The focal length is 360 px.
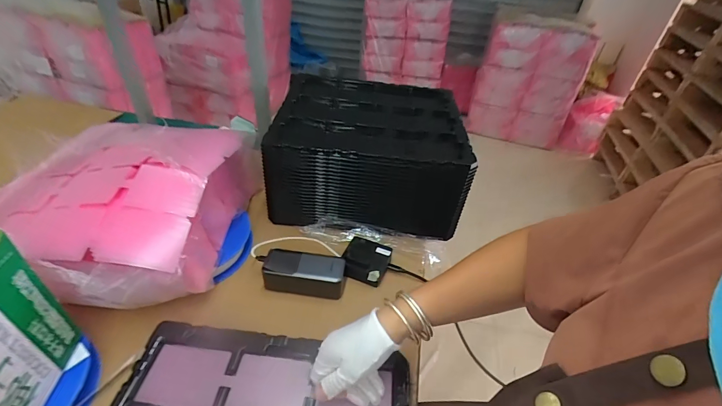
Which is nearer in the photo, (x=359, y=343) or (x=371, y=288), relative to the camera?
(x=359, y=343)

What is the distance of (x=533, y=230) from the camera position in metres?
0.448

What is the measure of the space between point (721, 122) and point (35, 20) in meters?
3.435

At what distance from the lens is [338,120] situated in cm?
70.5

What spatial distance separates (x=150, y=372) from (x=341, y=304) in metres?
0.292

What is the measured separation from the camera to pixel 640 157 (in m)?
2.171

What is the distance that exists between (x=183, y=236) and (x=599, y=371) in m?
0.462

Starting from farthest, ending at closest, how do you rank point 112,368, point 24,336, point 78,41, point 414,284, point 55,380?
point 78,41
point 414,284
point 112,368
point 55,380
point 24,336

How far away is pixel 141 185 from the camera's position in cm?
49.2

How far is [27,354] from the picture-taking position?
0.389m

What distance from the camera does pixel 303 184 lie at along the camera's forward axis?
2.178ft

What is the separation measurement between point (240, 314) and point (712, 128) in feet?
8.912

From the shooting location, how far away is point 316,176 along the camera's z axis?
2.124 ft

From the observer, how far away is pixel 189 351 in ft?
1.526

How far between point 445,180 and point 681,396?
46.9 centimetres

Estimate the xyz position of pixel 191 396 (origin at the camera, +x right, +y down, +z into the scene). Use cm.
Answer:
(-20.2, 22.9, 42.7)

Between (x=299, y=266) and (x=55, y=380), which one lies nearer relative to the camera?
(x=55, y=380)

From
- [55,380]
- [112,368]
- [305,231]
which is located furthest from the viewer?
[305,231]

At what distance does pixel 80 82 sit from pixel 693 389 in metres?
2.136

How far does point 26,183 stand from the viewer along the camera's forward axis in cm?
53.4

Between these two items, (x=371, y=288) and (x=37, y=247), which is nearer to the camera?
(x=37, y=247)

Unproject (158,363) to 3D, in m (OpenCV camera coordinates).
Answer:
(-0.253, 0.201, 0.450)

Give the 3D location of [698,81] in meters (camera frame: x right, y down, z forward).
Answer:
(1.787, -0.642, 1.904)
